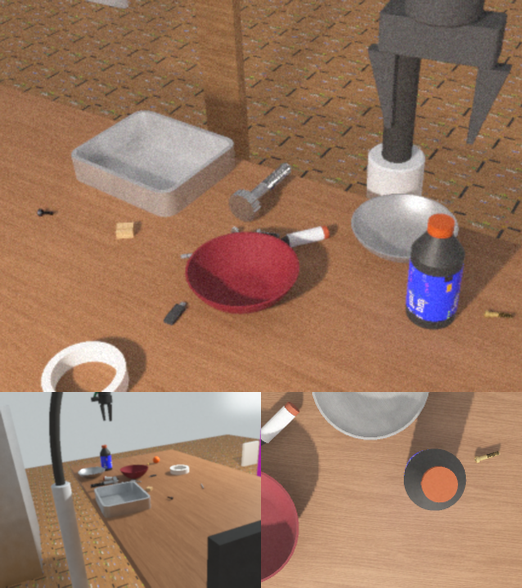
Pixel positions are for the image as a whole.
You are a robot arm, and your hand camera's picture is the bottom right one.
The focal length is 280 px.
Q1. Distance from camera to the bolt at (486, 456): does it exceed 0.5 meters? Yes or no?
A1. no

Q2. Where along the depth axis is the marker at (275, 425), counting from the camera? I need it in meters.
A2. 0.361 meters

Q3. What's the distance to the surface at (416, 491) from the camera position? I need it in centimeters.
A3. 26.3 centimeters

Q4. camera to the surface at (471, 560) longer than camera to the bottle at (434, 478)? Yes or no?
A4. yes

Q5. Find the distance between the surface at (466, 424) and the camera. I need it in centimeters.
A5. 36.4 centimeters

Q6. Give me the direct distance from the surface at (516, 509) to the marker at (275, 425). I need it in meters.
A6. 0.336 meters

